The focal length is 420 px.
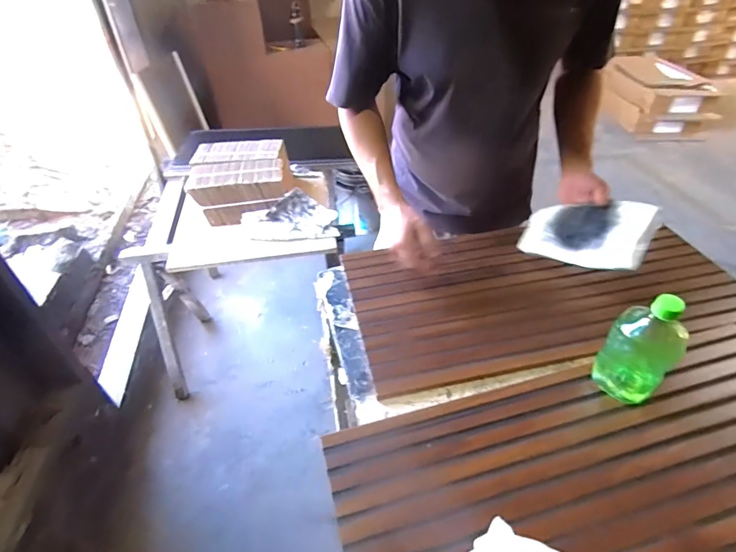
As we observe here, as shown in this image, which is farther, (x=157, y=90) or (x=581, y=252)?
(x=157, y=90)

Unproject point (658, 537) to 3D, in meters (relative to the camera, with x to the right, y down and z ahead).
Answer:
(0.353, 0.318, 0.510)

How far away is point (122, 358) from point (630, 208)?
1.68 metres

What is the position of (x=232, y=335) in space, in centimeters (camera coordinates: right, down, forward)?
(-61.5, 26.7, 190.1)

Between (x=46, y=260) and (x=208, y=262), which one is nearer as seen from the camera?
(x=208, y=262)

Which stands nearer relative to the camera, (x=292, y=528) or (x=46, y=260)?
(x=292, y=528)

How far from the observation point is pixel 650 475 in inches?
22.41

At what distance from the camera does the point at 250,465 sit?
150.3cm

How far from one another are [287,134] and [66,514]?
1.86m

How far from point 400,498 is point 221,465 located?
110.9cm

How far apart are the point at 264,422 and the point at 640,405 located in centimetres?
133.5

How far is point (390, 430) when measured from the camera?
631 mm

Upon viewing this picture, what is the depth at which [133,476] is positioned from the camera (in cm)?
133.2

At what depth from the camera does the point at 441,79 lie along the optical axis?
76.2 centimetres

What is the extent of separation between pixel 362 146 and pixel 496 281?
1.287 feet

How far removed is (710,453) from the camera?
58.2 cm

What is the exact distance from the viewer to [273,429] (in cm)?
162.0

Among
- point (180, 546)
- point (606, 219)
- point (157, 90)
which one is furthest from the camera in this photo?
point (157, 90)

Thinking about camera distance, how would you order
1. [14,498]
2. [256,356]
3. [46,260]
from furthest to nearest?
[46,260] > [256,356] > [14,498]

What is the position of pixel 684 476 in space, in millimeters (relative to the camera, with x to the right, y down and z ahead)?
(425, 269, 565)

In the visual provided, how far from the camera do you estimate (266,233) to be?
144.7 cm

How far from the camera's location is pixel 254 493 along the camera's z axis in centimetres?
130.5

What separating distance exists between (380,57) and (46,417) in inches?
47.63
